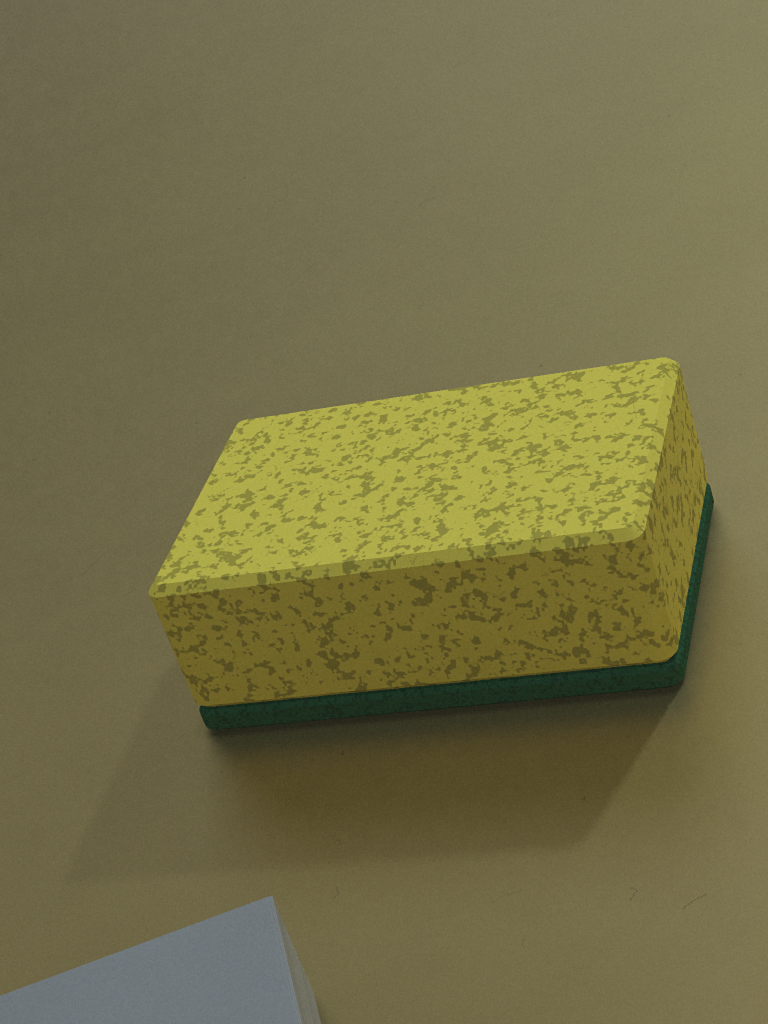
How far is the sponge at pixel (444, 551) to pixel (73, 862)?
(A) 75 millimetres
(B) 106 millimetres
B
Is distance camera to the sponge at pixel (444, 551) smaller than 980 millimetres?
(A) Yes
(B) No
A
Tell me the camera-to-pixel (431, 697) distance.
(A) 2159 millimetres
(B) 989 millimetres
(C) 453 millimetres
C
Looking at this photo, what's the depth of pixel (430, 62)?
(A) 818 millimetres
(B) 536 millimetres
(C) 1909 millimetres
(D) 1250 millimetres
A
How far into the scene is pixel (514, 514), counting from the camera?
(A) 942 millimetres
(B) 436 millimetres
B
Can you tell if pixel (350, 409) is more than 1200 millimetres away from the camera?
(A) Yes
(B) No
B
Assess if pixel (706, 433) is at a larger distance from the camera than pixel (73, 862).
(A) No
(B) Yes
B
